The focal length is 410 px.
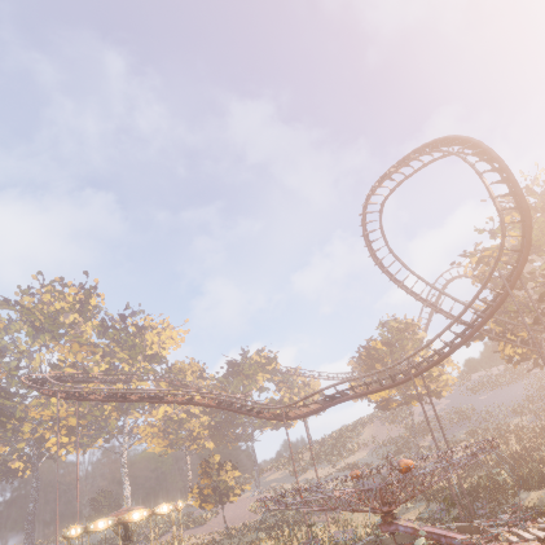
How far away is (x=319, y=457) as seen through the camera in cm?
6503

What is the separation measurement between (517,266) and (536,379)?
4462 cm

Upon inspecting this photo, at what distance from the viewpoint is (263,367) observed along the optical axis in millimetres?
63395

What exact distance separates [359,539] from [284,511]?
16.9 m

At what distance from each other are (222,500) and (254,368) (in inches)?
937

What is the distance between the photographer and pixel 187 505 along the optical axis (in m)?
63.9

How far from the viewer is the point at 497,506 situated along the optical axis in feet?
75.0

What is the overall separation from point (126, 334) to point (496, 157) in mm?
58691

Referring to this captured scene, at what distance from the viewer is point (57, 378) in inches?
1959

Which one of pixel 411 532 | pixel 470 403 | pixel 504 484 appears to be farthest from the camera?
pixel 470 403

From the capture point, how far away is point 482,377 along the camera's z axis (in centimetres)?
7658

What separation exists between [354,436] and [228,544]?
3808 centimetres

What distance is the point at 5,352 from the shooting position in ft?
233

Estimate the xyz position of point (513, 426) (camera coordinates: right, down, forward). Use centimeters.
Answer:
(2538, 1636, 4150)

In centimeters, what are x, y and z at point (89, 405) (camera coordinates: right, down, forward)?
(-2470, 1843, 5711)

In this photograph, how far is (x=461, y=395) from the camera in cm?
6900

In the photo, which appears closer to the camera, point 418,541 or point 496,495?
point 418,541

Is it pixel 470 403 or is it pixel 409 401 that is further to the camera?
pixel 470 403

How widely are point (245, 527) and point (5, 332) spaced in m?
47.4

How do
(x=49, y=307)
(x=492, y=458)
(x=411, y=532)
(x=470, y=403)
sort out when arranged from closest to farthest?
(x=411, y=532)
(x=492, y=458)
(x=470, y=403)
(x=49, y=307)

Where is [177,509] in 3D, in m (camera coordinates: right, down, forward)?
(-6.64, 16.92, 29.03)

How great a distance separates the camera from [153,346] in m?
71.5

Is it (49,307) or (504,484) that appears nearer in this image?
(504,484)
